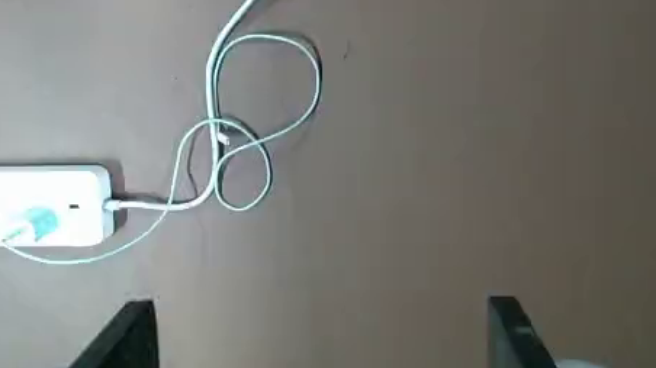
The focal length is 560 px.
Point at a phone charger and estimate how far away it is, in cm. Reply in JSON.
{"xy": [52, 205], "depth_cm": 62.5}
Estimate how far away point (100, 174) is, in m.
0.629
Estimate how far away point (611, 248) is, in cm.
63.6
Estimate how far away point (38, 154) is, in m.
0.647
